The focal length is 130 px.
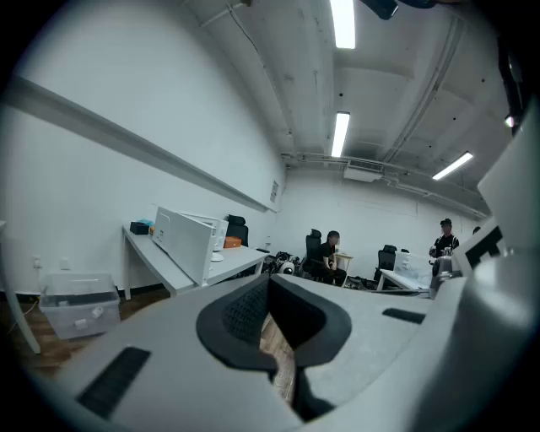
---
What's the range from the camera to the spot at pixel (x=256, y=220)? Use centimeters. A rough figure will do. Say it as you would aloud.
two hundred ninety-seven centimetres
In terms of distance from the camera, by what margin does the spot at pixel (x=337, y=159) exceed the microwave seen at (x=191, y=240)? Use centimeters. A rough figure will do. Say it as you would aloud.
two hundred fifty centimetres
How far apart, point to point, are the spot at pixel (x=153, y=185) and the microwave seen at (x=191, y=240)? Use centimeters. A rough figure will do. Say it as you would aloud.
ninety-four centimetres
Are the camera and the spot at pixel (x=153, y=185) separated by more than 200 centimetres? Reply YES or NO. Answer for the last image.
NO
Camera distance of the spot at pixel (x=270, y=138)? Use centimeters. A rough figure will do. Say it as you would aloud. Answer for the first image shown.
two hundred sixty centimetres
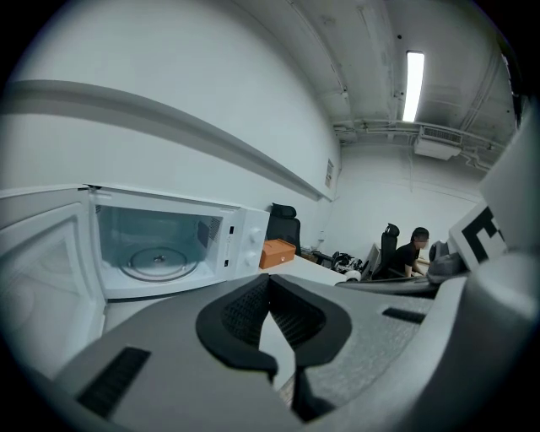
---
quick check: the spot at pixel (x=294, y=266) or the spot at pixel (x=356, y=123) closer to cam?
the spot at pixel (x=294, y=266)
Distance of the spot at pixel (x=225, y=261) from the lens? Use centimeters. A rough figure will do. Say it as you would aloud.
thirty-five centimetres
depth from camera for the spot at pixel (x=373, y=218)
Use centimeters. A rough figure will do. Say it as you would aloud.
two hundred thirty-one centimetres
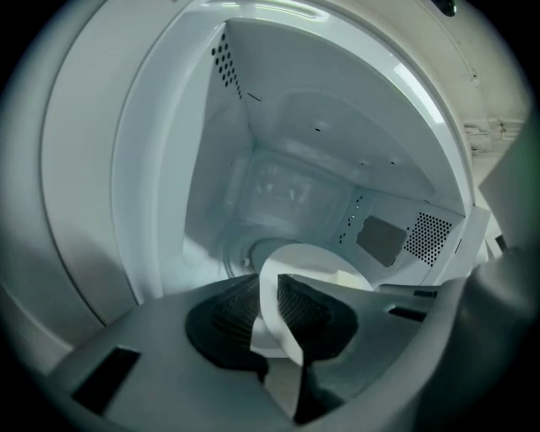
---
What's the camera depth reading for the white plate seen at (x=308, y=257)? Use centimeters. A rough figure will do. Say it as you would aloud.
fifteen centimetres
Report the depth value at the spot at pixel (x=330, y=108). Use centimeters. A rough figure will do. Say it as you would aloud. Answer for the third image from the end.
one hundred seventy-one centimetres
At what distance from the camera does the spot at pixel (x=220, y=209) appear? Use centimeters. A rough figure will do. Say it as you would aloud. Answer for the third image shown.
twenty-two centimetres
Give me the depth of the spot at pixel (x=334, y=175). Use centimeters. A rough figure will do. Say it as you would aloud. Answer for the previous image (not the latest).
two hundred sixty-nine centimetres
